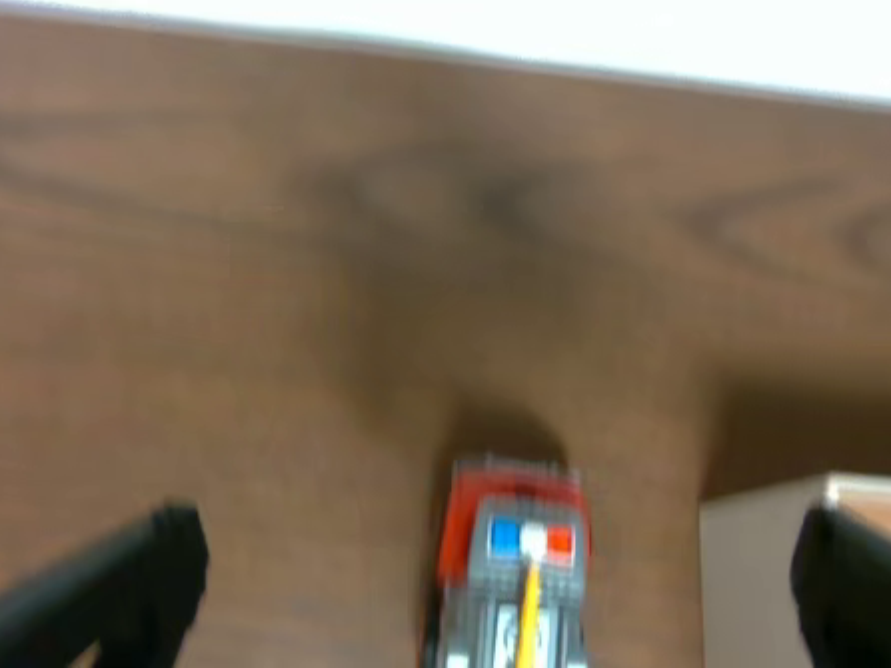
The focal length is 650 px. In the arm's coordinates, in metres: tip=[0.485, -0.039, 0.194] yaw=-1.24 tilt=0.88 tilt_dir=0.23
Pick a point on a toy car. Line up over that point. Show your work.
Toy car: pixel (504, 617)
Spot straight below the gripper: (422, 577)
Error right in the image ≈ 0.025 m
Error up in the image ≈ -0.013 m
Image right, in the arm's axes = (cos(yaw), sin(yaw)) = (cos(-1.24), sin(-1.24)) = (0.325, -0.946)
Image up, in the arm's axes = (-sin(yaw), cos(yaw)) = (0.946, 0.325)
Move = error right × image right + error up × image up = 0.025 × (0.325, -0.946) + (-0.013) × (0.946, 0.325) = (-0.004, -0.028) m
Goal = tip + move = (0.485, -0.039) + (-0.004, -0.028) = (0.481, -0.067) m
Distance to move = √((-0.004)² + (-0.028)²) = 0.028 m
Lined up already (within 0.02 m)? 0.028 ≥ 0.02, so no
